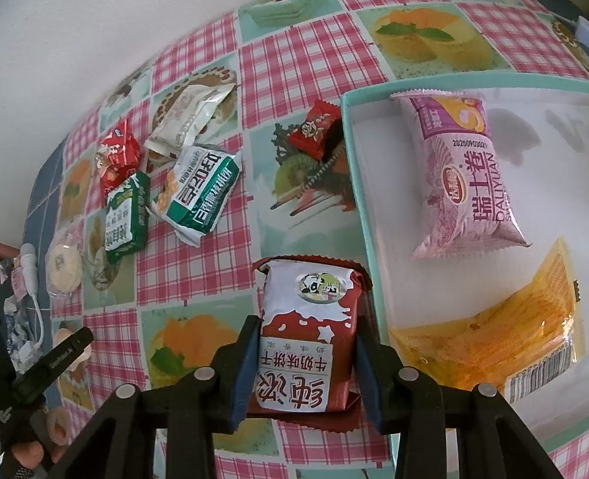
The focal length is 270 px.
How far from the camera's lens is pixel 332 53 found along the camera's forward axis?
19.5 centimetres

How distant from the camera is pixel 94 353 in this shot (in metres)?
0.217

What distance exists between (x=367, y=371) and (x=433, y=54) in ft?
0.771

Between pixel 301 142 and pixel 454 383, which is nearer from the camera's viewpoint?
pixel 454 383

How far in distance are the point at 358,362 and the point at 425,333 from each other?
0.122ft

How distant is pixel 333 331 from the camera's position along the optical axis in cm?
10.1

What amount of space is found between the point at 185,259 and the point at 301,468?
171 millimetres

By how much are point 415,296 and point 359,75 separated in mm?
168

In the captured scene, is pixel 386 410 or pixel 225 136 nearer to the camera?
pixel 386 410

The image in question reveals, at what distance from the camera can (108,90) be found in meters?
0.329

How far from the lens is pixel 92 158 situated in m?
0.298

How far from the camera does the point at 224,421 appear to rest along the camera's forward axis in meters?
0.060

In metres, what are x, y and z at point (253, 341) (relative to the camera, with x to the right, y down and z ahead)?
(-0.016, 0.038, 0.097)

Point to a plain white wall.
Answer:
(100,20)

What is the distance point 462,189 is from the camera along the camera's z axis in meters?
0.104

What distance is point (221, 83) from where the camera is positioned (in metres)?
0.231

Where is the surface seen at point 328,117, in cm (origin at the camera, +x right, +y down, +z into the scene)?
(2.2, -8.2, 16.8)

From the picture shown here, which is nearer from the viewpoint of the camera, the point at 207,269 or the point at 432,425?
the point at 432,425
